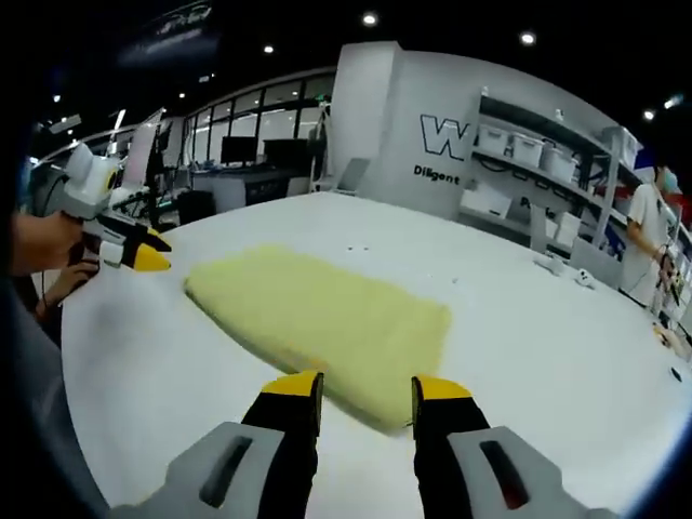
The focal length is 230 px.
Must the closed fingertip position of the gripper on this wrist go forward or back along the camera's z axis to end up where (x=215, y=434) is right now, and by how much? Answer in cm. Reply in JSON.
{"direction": "back", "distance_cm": 7.8}

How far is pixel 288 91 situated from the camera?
2.969 meters

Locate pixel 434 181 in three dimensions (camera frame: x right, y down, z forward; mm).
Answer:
(857, -1009, 2339)

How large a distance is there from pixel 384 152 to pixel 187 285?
2.625 metres

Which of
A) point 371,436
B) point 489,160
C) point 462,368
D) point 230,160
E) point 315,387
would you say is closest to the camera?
point 315,387

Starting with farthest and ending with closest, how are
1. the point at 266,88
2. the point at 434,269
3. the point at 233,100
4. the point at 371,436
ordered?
the point at 233,100 > the point at 266,88 > the point at 434,269 > the point at 371,436

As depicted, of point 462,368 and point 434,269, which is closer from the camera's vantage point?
point 462,368

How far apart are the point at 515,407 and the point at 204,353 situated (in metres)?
0.344

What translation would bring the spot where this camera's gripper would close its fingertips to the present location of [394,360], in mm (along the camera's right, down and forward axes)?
(27, 39, 99)

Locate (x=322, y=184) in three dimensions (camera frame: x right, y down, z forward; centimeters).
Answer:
(-40.1, -99.3, 248.1)

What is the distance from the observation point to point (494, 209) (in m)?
1.802

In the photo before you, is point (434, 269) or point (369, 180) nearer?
point (434, 269)

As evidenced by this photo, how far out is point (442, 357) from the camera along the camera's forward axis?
242 millimetres

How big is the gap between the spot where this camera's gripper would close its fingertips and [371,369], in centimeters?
9.6

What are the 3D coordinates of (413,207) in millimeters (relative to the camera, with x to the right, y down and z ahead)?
(650, -744, 2548)

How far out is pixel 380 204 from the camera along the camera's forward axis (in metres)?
0.984

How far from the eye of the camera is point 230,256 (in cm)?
39.4

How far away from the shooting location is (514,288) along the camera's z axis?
1.422 feet

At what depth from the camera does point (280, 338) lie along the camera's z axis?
0.232 meters

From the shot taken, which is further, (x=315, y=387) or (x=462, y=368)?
(x=462, y=368)

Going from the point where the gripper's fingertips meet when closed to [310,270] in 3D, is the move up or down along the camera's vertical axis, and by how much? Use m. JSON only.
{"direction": "up", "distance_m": 0.055}

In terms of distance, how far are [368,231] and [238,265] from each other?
0.364m

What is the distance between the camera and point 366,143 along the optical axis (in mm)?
2243

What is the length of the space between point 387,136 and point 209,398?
276.8 centimetres

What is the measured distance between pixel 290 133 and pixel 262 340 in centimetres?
405.2

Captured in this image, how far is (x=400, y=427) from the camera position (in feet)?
0.529

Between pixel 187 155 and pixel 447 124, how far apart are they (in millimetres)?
6688
